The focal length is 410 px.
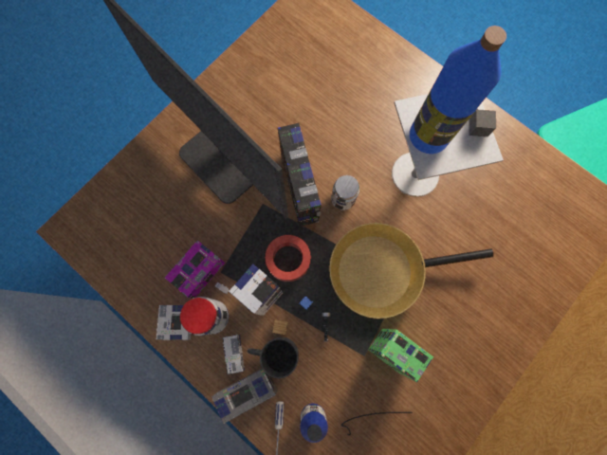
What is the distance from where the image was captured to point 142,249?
3.605 feet

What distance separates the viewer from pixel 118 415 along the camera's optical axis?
42.44 inches

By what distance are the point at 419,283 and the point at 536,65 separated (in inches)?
62.44

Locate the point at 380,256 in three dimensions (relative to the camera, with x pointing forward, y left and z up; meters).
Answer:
(1.087, -0.203, -0.076)

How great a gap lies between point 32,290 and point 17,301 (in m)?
0.673

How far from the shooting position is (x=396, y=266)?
3.546ft

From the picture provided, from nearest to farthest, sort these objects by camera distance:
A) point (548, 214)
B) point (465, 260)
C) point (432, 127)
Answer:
point (432, 127) < point (465, 260) < point (548, 214)

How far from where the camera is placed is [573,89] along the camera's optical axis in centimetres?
198.5

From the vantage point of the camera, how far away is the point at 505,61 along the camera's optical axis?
79.54 inches

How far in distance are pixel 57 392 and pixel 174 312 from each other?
0.311 metres

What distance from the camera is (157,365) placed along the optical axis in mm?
1619

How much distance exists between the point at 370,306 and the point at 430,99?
540 millimetres

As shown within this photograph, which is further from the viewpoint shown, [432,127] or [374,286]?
[374,286]

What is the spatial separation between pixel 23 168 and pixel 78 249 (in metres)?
1.100

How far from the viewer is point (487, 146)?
2.870 ft

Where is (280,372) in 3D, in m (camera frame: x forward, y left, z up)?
(1.024, 0.057, -0.357)

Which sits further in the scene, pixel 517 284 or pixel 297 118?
pixel 297 118

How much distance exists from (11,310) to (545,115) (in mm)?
2233

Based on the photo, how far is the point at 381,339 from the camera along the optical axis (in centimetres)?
96.1

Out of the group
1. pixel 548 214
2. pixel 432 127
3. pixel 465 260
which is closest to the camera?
pixel 432 127

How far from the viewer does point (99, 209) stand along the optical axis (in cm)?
112.4

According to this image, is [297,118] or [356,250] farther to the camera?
[297,118]

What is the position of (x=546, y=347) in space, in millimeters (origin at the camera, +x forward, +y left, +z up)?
(1021, -599, -295)
